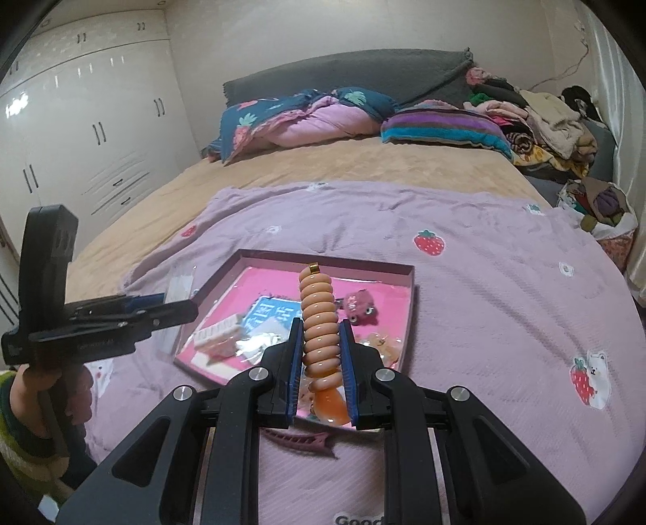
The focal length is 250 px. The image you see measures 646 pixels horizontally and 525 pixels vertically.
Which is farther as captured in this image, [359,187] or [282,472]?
[359,187]

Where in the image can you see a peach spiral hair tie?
(318, 323)

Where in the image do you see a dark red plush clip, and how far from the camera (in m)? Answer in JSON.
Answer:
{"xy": [357, 306], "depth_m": 0.298}

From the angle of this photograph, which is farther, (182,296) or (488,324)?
(488,324)

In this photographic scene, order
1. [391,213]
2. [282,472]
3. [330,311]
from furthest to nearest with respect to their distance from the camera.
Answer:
[391,213], [282,472], [330,311]

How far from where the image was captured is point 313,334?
0.113m

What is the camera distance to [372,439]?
0.190 m

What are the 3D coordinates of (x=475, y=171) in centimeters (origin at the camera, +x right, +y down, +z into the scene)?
(50.4, -30.6, 65.2)

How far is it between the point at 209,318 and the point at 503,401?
16.23 inches

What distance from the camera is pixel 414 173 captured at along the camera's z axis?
68.0 cm

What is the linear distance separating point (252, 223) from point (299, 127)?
0.832m

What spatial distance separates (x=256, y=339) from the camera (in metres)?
0.296

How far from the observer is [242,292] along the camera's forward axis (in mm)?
392

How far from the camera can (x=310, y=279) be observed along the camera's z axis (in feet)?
0.440

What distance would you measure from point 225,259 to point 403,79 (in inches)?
71.90

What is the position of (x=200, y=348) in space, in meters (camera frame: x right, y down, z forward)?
(-0.152, 0.105, 0.276)

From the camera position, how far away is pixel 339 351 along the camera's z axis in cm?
10.6

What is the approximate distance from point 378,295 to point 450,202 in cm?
32.7

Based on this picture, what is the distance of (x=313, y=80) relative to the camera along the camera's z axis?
1570 mm
